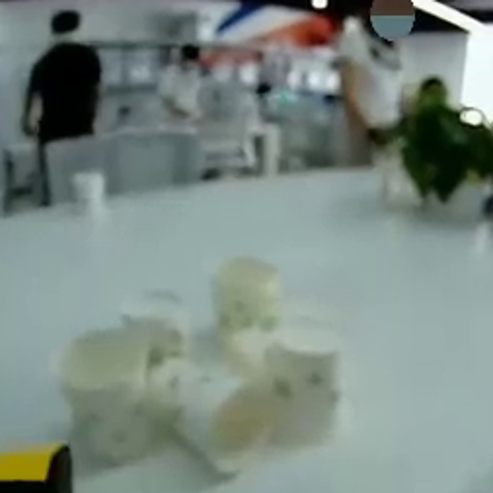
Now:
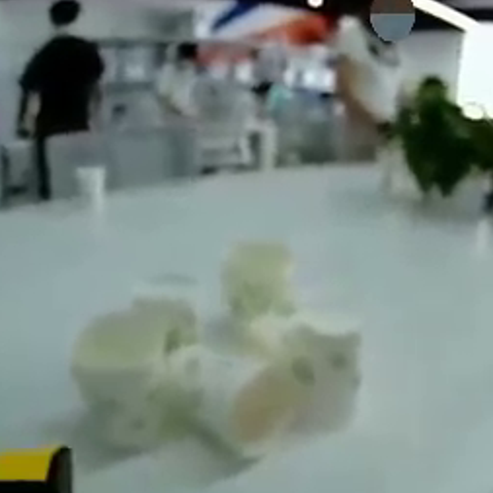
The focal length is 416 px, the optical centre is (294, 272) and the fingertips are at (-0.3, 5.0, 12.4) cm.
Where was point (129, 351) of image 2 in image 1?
[109, 369]
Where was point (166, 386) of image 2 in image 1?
[147, 402]
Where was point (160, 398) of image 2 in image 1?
[144, 411]
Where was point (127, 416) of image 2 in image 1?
[109, 429]
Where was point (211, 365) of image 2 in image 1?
[191, 382]
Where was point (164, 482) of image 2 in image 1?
[149, 492]
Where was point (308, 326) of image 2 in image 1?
[284, 345]
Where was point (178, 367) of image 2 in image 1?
[160, 382]
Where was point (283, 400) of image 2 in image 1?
[262, 416]
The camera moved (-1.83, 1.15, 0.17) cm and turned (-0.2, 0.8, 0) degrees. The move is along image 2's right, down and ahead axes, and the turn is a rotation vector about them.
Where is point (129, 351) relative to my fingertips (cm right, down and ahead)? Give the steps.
In image 1: (109, 369)
Lens distortion: too large to triangulate
Depth by eye ≈ 24.9 cm
Right of the camera ≈ -10.6 cm
Down from the camera ≈ 5.1 cm
From the fingertips = (right, down, depth) − fingertips = (-10.6, 5.1, 24.9) − (-0.3, 5.0, 12.4) = (-10.3, 0.1, 12.5) cm
Would closing now pinch that exact spot? no
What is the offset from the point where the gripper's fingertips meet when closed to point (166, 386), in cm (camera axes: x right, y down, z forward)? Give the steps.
In image 1: (147, 402)
Lens distortion: too large to triangulate
Depth by eye ≈ 26.3 cm
Right of the camera ≈ -8.6 cm
Down from the camera ≈ 7.7 cm
From the fingertips = (right, down, depth) − fingertips = (-8.6, 7.7, 26.3) − (-0.3, 5.0, 12.4) = (-8.3, 2.7, 13.9) cm
Would closing now pinch that exact spot? no
